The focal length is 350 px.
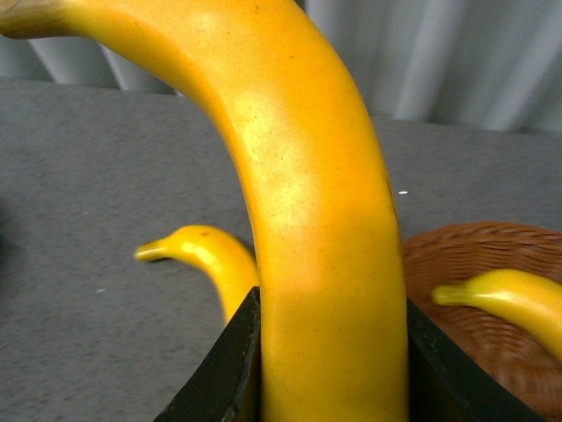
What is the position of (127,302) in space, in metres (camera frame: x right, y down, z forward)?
(-0.134, 0.076, 0.302)

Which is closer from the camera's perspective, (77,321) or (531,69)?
(77,321)

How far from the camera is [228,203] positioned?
362mm

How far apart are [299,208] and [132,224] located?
32.1cm

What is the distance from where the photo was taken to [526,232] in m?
0.249

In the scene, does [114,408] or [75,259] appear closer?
[114,408]

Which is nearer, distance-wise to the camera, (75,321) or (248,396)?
(248,396)

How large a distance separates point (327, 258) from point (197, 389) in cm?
3.3

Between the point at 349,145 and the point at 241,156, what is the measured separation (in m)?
0.023

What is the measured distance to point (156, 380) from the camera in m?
0.265

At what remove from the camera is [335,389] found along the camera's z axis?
0.218ft

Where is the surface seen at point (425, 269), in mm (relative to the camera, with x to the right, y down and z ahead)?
(107, 40, 259)

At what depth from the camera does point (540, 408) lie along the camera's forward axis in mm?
232

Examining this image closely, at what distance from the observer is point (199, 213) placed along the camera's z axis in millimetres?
356

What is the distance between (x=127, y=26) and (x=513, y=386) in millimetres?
304

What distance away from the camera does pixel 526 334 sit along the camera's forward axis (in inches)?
10.11

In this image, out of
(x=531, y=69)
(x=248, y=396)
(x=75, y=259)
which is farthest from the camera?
(x=531, y=69)

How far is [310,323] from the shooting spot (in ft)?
0.220

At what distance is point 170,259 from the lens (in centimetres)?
32.5

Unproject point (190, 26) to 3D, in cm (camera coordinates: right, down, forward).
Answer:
(-2.0, -4.1, 7.5)

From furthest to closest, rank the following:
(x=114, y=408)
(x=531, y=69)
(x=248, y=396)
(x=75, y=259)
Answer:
(x=531, y=69), (x=75, y=259), (x=114, y=408), (x=248, y=396)

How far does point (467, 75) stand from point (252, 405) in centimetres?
45.3

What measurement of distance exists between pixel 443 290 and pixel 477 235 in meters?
0.048
